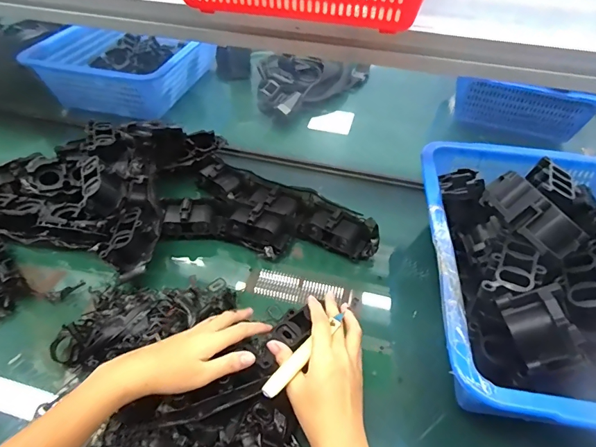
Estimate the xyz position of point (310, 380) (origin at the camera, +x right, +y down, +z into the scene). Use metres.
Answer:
(0.011, 0.144, 0.363)

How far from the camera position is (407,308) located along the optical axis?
645 mm

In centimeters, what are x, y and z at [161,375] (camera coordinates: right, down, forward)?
(-12.3, 13.6, 35.3)

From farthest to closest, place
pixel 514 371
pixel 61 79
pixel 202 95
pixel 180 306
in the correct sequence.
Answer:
pixel 202 95 > pixel 61 79 > pixel 180 306 > pixel 514 371

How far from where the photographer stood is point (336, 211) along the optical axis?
1.864ft

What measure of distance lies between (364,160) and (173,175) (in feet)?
2.032

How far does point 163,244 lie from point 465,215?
1.361 ft

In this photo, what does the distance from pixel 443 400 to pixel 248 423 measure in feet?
0.776

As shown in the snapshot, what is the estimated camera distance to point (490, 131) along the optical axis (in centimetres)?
83.6

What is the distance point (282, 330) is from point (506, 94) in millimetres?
645

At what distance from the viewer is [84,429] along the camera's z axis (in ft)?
1.079

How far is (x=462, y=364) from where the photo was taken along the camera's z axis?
0.340 m

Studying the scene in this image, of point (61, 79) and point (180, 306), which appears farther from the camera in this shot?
point (61, 79)

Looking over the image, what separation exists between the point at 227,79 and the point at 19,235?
642mm

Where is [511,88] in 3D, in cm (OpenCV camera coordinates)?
(40.2, -25.4, 74.9)

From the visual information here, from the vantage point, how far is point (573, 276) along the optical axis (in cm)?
38.3

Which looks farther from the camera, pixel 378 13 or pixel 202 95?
pixel 202 95

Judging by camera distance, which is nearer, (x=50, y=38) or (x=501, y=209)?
(x=501, y=209)

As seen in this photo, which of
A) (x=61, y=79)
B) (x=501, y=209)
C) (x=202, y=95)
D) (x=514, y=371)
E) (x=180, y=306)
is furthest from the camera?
(x=202, y=95)

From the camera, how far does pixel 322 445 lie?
33.4cm

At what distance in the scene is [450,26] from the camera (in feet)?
1.328

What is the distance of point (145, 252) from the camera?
52.6 cm

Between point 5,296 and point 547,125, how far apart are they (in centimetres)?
94.8
